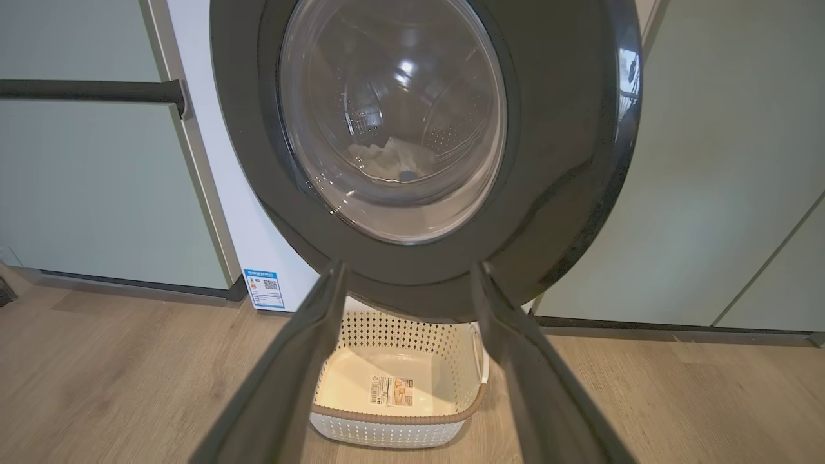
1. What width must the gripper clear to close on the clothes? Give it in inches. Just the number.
2.7
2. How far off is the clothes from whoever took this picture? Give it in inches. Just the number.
19.5
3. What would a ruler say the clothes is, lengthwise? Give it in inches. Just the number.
5.2
